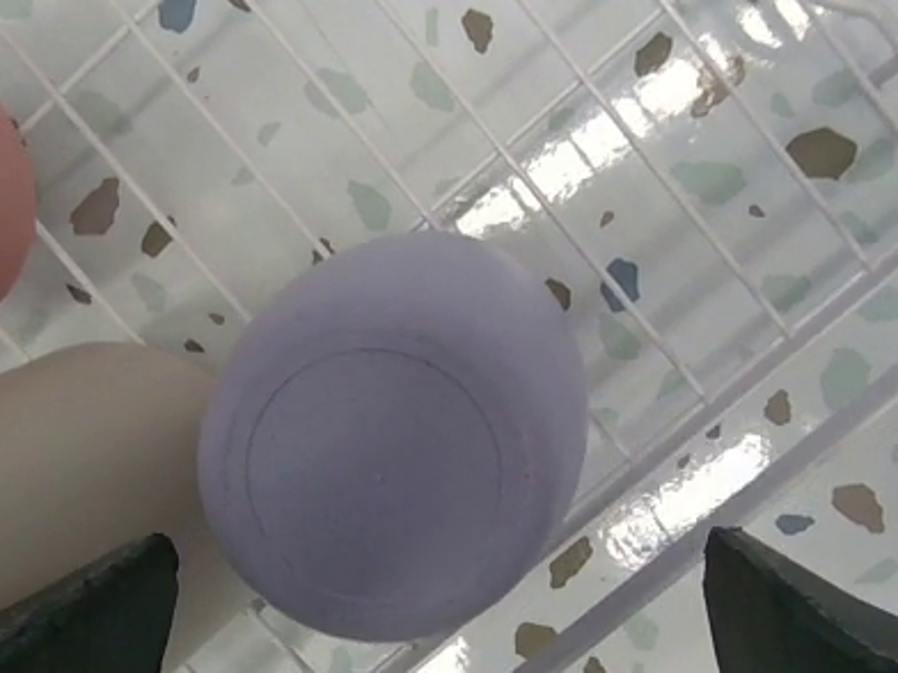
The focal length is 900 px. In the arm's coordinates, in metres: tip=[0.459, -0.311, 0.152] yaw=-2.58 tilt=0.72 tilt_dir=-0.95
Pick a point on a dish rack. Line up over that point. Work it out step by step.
Dish rack: at (642, 62)
Where the gripper would land: (441, 543)
Offset right in the image ≈ 0.048 m
Offset up in the image ≈ 0.108 m
Image right, in the arm's axes = (cos(yaw), sin(yaw)) = (cos(-2.58), sin(-2.58)) = (-0.846, -0.533)
Image up, in the arm's axes = (-sin(yaw), cos(yaw)) = (0.533, -0.846)
Move = offset right × image right + offset up × image up = 0.048 × (-0.846, -0.533) + 0.108 × (0.533, -0.846) = (0.017, -0.117) m
Target = tip + move = (0.459, -0.311) + (0.017, -0.117) = (0.476, -0.428) m
Length of the move = √(0.017² + (-0.117)²) = 0.118 m
Lined up to begin with (within 0.02 m)? 0.118 ≥ 0.02, so no
